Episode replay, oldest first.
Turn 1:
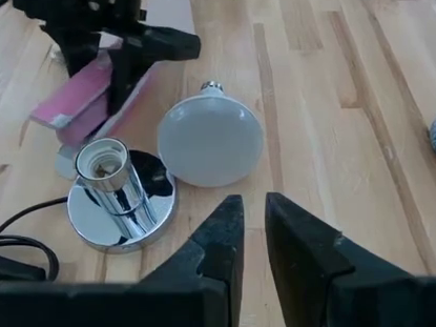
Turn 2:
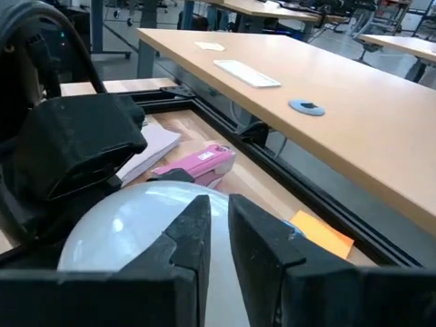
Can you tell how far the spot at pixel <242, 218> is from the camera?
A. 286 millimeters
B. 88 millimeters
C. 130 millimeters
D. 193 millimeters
B
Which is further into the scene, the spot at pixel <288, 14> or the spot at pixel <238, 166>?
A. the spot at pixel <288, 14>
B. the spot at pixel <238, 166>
A
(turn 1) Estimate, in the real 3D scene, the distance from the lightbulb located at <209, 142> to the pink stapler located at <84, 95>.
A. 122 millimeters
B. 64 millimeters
A
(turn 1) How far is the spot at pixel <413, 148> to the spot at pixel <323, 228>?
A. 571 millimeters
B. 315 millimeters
B
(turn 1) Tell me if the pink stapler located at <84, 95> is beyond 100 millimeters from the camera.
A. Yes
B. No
A
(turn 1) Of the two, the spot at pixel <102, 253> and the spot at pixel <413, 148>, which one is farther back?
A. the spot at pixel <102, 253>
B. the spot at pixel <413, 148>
B
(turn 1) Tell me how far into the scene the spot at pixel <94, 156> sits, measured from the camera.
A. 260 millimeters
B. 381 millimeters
A
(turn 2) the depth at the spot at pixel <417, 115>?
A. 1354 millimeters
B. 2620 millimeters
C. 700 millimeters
C
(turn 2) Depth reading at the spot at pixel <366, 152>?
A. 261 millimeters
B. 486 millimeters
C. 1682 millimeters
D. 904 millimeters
B
